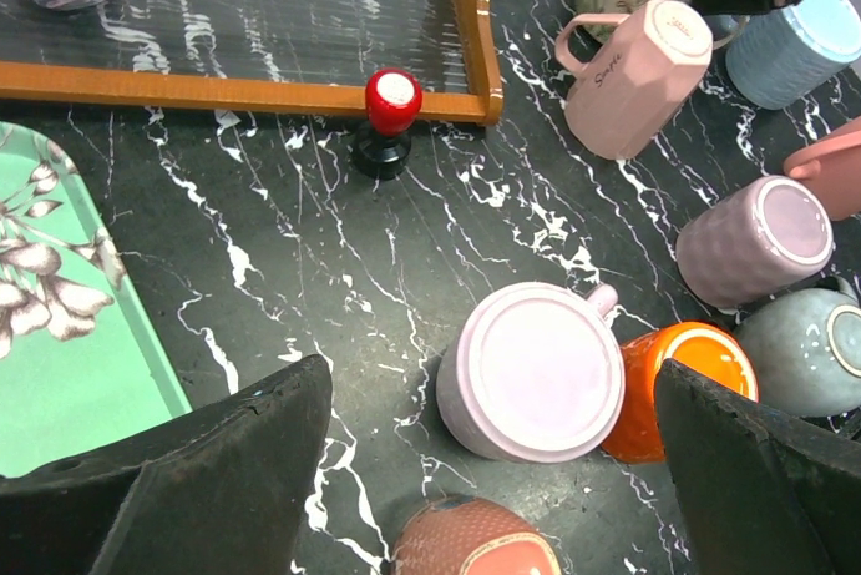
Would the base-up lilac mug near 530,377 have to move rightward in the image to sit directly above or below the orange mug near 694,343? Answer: yes
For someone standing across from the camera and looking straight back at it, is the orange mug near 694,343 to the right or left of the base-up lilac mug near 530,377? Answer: left
